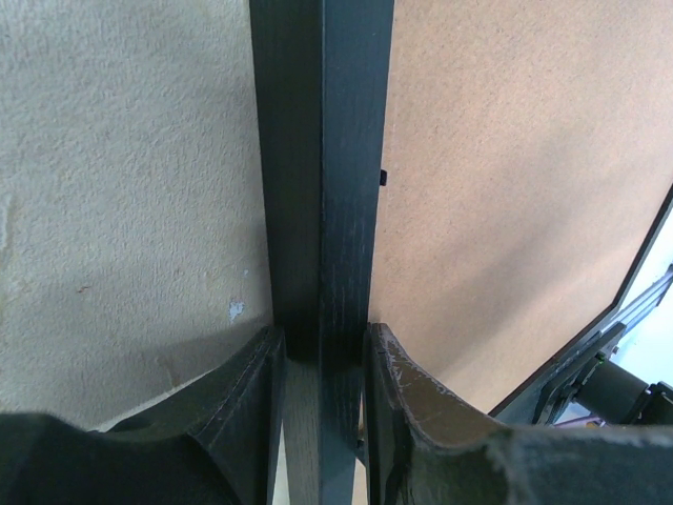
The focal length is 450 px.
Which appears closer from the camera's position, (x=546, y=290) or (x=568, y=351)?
(x=546, y=290)

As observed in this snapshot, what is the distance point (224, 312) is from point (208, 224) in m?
0.03

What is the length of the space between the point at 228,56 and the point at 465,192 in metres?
0.11

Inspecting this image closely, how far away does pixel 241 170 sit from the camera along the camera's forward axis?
0.369 ft

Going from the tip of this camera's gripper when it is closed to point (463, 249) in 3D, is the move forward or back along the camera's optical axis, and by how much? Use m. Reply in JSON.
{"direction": "forward", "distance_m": 0.048}

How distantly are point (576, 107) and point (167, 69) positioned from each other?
7.33 inches

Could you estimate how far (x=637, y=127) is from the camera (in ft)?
0.89

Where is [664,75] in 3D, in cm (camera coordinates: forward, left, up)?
(26.0, -19.4, 10.5)

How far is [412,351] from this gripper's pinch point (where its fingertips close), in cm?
7.7

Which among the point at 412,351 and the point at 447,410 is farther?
the point at 412,351

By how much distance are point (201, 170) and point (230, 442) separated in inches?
2.40

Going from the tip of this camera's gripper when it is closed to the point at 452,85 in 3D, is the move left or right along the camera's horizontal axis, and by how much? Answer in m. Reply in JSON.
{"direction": "right", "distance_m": 0.040}

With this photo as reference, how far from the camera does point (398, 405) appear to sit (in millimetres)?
80

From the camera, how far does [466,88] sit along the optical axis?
0.473 feet

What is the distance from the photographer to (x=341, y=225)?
0.11 metres

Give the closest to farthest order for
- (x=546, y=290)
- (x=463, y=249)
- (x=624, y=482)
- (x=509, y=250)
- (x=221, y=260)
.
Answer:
(x=624, y=482) → (x=221, y=260) → (x=463, y=249) → (x=509, y=250) → (x=546, y=290)

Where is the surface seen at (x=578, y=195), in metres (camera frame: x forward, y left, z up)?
(0.260, -0.142, 0.034)

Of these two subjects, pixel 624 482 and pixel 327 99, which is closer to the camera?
pixel 624 482

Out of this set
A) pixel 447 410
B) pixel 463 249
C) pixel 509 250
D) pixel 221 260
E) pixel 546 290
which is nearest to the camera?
pixel 447 410

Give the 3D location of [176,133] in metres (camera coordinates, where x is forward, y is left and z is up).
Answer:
(0.098, 0.034, 0.026)

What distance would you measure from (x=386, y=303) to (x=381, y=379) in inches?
3.07

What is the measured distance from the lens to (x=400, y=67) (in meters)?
0.12

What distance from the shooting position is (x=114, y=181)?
9.5 centimetres

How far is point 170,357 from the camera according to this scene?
127mm

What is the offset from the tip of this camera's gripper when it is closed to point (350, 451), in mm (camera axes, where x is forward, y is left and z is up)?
(26, -9, -51)

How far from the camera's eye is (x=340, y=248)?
11.5 centimetres

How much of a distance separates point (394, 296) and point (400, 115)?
0.07 m
